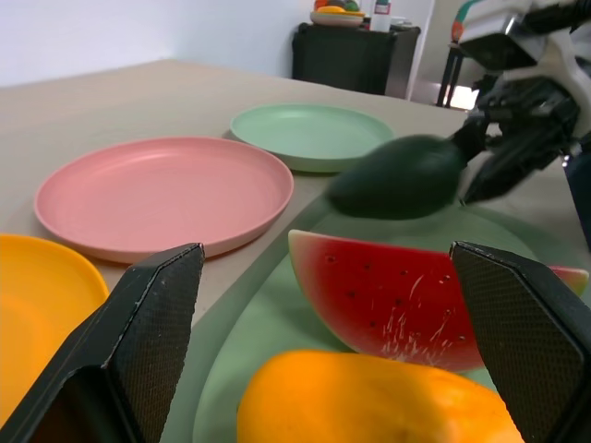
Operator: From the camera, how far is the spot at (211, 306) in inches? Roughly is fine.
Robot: about 8 inches
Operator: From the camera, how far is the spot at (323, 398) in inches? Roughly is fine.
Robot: about 4 inches
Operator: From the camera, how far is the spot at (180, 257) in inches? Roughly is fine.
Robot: about 3 inches
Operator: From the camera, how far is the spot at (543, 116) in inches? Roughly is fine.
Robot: about 8 inches
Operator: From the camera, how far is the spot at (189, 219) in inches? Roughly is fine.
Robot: about 11 inches
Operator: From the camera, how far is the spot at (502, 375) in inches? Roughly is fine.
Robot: about 3 inches
